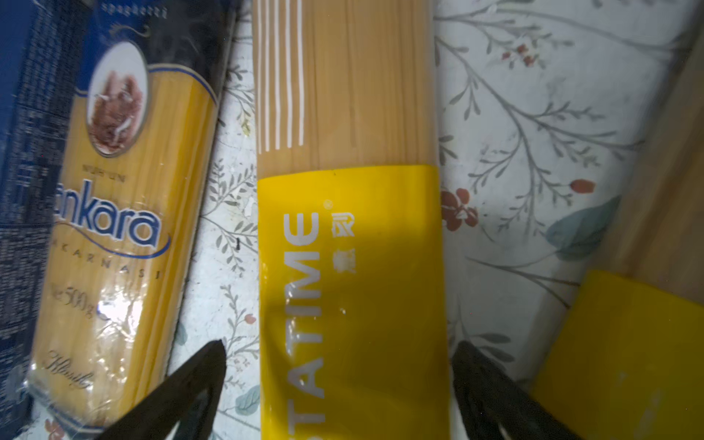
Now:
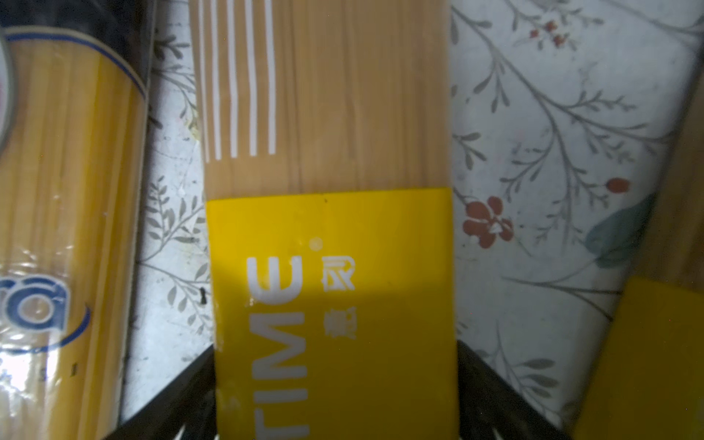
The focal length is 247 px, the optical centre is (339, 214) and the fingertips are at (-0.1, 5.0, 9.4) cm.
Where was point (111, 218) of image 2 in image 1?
[188, 181]
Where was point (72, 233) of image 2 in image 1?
[167, 187]
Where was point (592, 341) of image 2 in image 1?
[549, 326]
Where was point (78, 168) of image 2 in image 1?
[175, 147]
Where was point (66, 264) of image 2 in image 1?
[161, 206]
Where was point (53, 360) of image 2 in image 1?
[147, 265]
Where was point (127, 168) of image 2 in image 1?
[201, 150]
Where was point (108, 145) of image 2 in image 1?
[192, 135]
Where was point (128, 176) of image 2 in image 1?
[201, 156]
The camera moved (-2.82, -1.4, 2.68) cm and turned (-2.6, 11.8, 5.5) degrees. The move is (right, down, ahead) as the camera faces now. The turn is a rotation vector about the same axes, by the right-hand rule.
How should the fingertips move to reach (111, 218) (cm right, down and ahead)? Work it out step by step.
In image 1: (188, 181)
Lens distortion: small, but non-square pixels can throw off triangulation
Depth by eye ≈ 8.4 cm
Right of the camera = (x - centre x) * depth / focal length = (111 - 339) * 8.4 / 247 = -7.8 cm
Down from the camera = (y - centre y) * depth / focal length = (218 - 214) * 8.4 / 247 = 0.1 cm
From the fingertips = (right, down, depth) - fingertips = (-7.8, 0.1, 8.4) - (-0.1, 5.0, 9.4) = (-7.7, -4.9, -1.0) cm
If I closed now, would that point be between the fingertips? no
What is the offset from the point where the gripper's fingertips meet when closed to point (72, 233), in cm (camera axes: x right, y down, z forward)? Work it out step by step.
In image 1: (167, 187)
Lens distortion: small, but non-square pixels can throw off triangulation
Depth by eye ≈ 7.8 cm
Right of the camera = (x - centre x) * depth / focal length = (72 - 339) * 7.8 / 247 = -8.4 cm
Down from the camera = (y - centre y) * depth / focal length = (233 - 214) * 7.8 / 247 = 0.6 cm
From the fingertips = (right, down, depth) - fingertips = (-8.4, 0.6, 7.8) - (-0.1, 5.0, 9.4) = (-8.3, -4.4, -1.6) cm
If I closed now, would that point be between the fingertips? no
